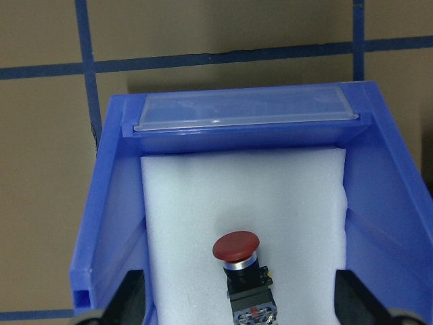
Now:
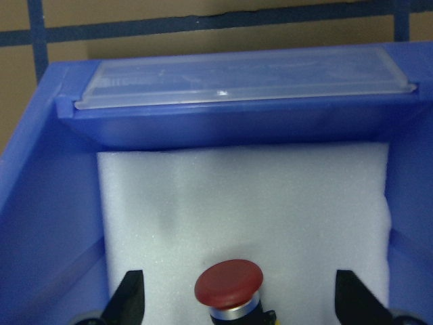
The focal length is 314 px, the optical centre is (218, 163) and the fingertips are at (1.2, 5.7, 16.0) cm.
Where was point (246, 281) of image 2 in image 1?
[247, 244]
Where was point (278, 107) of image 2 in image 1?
[269, 129]
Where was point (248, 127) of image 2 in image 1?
[249, 140]
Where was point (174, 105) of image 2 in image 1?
[201, 128]
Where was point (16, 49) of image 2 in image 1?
[71, 77]
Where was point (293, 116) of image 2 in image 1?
[280, 133]
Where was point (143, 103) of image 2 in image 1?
[180, 127]
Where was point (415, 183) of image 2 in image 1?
[363, 177]
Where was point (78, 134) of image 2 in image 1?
[131, 145]
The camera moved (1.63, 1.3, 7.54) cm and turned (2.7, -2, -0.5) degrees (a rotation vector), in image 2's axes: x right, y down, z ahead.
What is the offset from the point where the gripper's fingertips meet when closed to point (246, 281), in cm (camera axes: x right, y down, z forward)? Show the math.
In image 1: (247, 244)
Lens distortion: small
With the camera's turn undone = (247, 244) rotated by (-2.7, 2, 0.5) degrees = (258, 261)
Disparity in y = 261 − 281 = -20 px
Pixels from centre = 261 − 163 = 98 px
Depth = (focal length × move down − pixels from centre × move ahead) ÷ disparity = (314 × 1.3 − 98 × 7.54) ÷ (-20) = (408.2 − 738.92) ÷ (-20) = -330.72 ÷ (-20) = 16.5 cm
Right of the camera = (x − centre x) × depth ÷ focal length = (246 − 218) × 16.5 ÷ 314 = 1.5 cm
Down from the camera = (y − centre y) × depth ÷ focal length = (281 − 163) × 16.5 ÷ 314 = 6.2 cm
Offset = (right, down, depth) − fingertips = (1.5, 6.2, 16.5) − (1.2, 5.7, 16.0) = (0.3, 0.5, 0.5) cm
Between the fingers? maybe
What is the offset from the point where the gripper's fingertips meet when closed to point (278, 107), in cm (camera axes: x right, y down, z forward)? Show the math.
In image 1: (269, 129)
Lens distortion: small
With the camera's turn undone = (269, 129) rotated by (-2.7, 2, 0.5) degrees = (280, 144)
Disparity in y = 144 − 107 = 37 px
Pixels from centre = 144 − 163 = -19 px
Depth = (focal length × move down − pixels from centre × move ahead) ÷ disparity = (314 × 1.3 − (-19) × 7.54) ÷ 37 = (408.2 − (-143.26)) ÷ 37 = 551.46 ÷ 37 = 14.9 cm
Right of the camera = (x − centre x) × depth ÷ focal length = (278 − 218) × 14.9 ÷ 314 = 2.8 cm
Down from the camera = (y − centre y) × depth ÷ focal length = (107 − 163) × 14.9 ÷ 314 = -2.7 cm
Offset = (right, down, depth) − fingertips = (2.8, -2.7, 14.9) − (1.2, 5.7, 16.0) = (1.6, -8.4, -1.1) cm
Between the fingers? no
